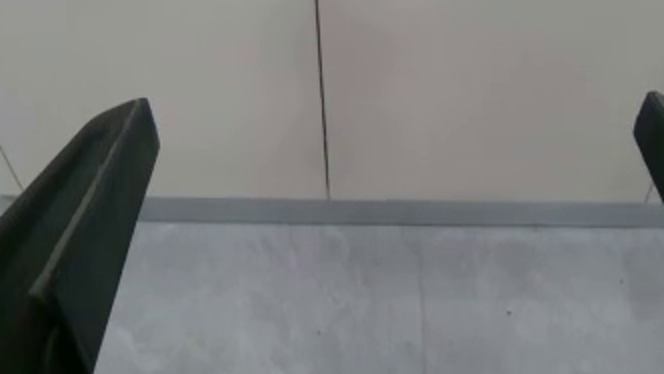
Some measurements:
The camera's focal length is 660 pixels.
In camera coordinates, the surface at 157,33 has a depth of 673 millimeters.
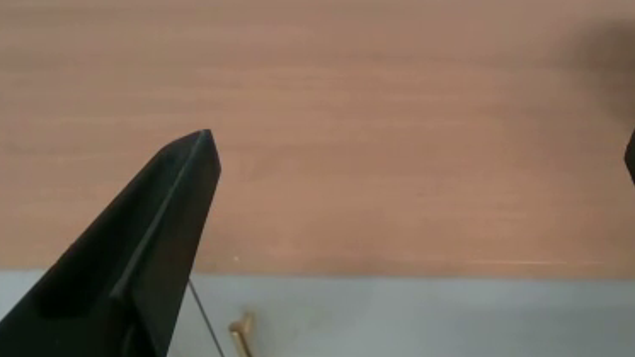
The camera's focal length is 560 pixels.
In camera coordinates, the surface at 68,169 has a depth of 470 millimeters.
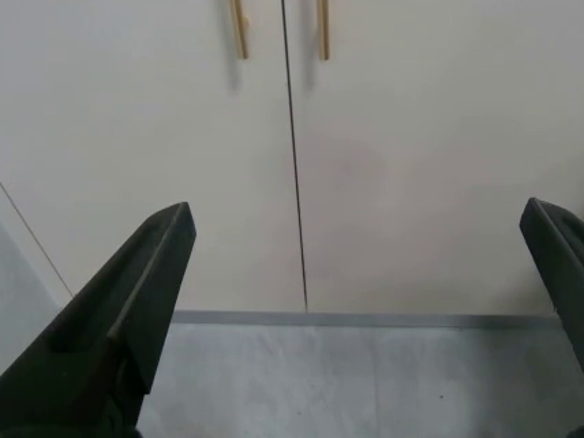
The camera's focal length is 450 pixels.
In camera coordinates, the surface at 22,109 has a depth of 536 millimeters.
